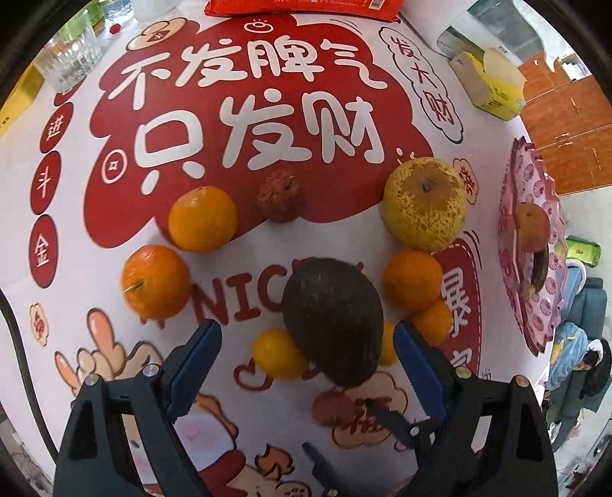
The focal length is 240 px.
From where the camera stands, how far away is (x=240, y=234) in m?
0.153

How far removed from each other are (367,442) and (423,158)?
0.254 m

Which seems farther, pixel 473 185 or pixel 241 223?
pixel 473 185

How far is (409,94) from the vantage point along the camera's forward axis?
0.201 m

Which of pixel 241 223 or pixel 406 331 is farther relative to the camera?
pixel 241 223

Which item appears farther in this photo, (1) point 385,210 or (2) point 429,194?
(1) point 385,210

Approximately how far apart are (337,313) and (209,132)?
15.5cm

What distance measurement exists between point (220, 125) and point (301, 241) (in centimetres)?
11.0

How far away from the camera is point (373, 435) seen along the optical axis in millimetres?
173

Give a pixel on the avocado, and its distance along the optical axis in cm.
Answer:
[335, 319], 11.5 cm

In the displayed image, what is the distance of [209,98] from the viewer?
0.149 metres

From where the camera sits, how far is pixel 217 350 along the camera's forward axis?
10.5 centimetres

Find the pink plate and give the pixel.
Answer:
(536,306)

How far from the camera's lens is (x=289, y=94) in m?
0.165

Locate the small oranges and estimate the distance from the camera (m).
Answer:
[278,354], 0.130 m

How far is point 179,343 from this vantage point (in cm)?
13.9

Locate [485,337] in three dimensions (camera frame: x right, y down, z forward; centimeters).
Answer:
(22.4, 9.6, 21.6)

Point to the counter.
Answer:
(96, 237)

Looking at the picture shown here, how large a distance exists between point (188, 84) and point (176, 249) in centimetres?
14.6

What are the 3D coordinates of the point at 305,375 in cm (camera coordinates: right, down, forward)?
(0.0, 8.6, 16.0)

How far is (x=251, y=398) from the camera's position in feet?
0.490
